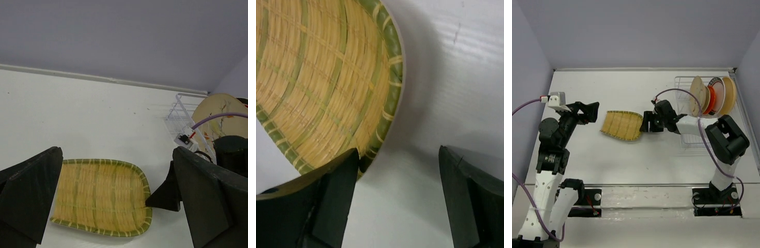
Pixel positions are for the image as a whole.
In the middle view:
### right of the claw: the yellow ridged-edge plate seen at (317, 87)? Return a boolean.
False

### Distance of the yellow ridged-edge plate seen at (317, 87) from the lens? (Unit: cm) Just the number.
18.3

